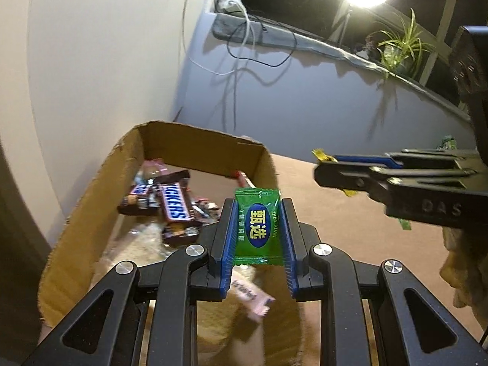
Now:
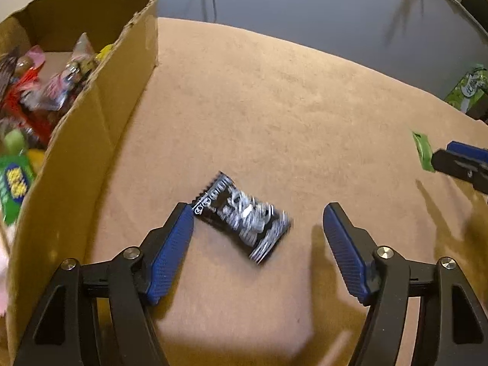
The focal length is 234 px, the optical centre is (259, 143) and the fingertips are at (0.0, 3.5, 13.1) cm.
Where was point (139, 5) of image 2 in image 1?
[251, 150]
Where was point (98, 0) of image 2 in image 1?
[216, 140]
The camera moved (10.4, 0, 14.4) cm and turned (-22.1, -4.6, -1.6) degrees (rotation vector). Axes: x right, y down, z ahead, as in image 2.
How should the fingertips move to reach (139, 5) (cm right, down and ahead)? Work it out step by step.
Match in image 1: (251, 150)
Lens distortion: too large to triangulate
Depth: about 13.5 cm
Right of the camera: about -9.0 cm
Down from the camera: about -10.3 cm
Offset = (right, down, depth) - fingertips = (-9.0, -10.3, 13.5) - (0.0, 3.5, 13.1) = (-9.0, -13.8, 0.4) cm
Would the fingertips close on that exact spot? no
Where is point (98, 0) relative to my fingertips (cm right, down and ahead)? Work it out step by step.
Match in image 1: (216, 140)
Lens distortion: too large to triangulate
Depth: about 12.9 cm
Right of the camera: about -13.1 cm
Down from the camera: about -11.6 cm
Offset = (right, down, depth) - fingertips = (-13.1, -11.6, 12.9) - (0.0, 3.5, 13.1) = (-13.1, -15.1, -0.2) cm
Would the fingertips close on that exact spot? no
